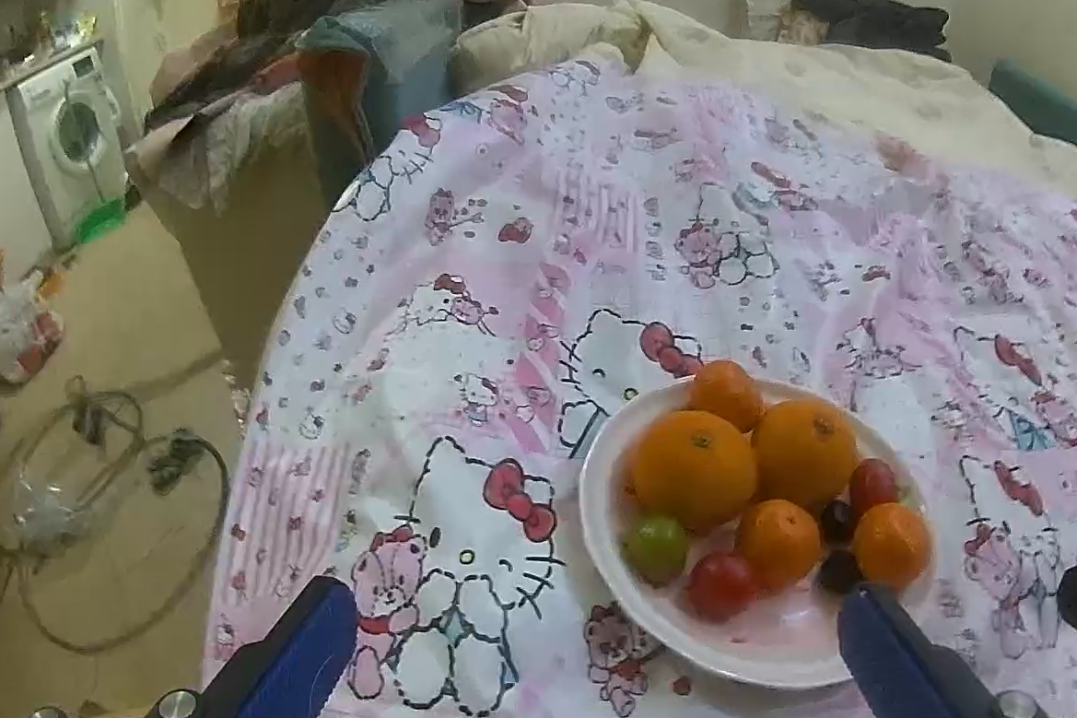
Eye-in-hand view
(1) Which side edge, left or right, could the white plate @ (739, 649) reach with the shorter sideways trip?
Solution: right
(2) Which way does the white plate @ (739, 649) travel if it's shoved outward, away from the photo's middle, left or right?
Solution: right
